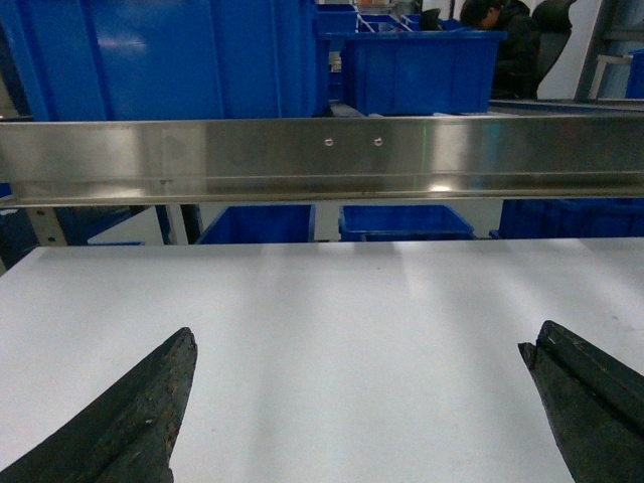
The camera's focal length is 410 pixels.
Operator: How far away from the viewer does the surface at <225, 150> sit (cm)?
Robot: 46.7 centimetres.
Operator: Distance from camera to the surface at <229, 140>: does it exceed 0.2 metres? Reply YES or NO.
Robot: YES.
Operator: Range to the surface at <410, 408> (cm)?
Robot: 34.2 centimetres.
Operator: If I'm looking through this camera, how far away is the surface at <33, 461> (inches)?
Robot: 2.4 inches.
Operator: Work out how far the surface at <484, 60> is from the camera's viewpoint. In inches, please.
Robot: 35.8 inches.
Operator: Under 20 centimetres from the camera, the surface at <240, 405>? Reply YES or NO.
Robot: NO.
